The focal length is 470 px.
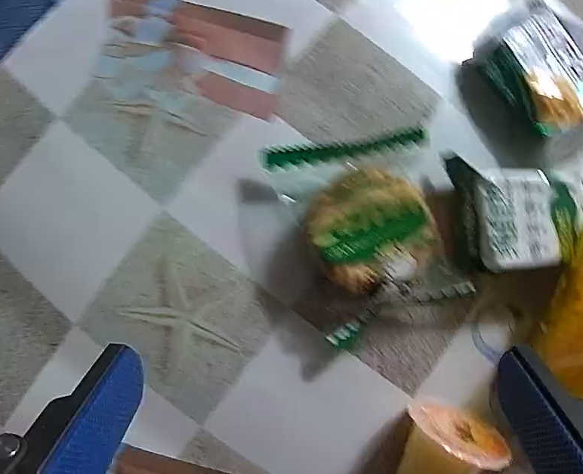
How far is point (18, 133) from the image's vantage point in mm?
184

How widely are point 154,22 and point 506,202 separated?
182 mm

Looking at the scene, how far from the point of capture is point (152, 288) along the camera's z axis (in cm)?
18.4

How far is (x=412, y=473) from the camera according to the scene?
6.39 inches

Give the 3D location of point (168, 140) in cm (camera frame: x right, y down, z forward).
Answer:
(-5.4, -4.1, 19.3)

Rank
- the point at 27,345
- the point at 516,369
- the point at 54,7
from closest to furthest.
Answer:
the point at 516,369
the point at 27,345
the point at 54,7

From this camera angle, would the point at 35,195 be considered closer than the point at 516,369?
No

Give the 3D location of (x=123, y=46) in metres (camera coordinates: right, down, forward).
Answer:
(-0.080, -0.089, 0.196)

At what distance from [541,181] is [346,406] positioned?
0.427 ft

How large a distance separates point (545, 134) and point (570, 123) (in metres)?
0.02

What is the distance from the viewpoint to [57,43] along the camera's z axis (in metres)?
0.19

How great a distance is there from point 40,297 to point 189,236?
0.07m

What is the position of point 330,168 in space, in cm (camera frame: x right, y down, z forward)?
(1.7, -2.9, 19.7)

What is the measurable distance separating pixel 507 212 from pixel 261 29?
0.14 metres

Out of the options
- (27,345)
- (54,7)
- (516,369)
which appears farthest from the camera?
(54,7)

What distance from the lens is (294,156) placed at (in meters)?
0.19

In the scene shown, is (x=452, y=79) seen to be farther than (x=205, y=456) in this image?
Yes

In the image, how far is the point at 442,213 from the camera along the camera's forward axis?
8.02 inches

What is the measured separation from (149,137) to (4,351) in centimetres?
11.5

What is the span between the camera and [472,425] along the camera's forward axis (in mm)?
176

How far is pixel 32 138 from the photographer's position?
0.607ft

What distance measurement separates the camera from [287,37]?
8.12 inches

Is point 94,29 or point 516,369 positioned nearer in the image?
point 516,369
